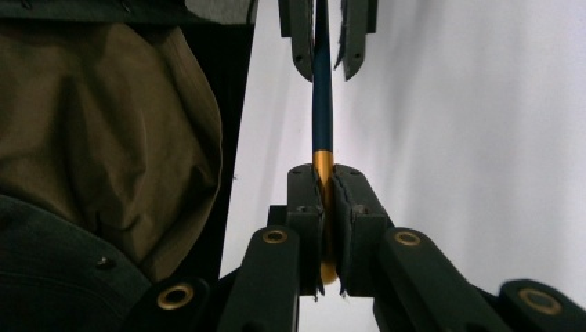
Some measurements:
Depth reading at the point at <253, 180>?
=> 221 millimetres.
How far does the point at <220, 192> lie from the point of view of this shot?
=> 334 millimetres.
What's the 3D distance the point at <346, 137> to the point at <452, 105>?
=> 74 millimetres.
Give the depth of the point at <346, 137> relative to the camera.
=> 213 millimetres.
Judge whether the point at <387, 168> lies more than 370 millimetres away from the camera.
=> No.
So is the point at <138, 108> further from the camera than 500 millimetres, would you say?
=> No.
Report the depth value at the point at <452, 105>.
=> 203 millimetres.
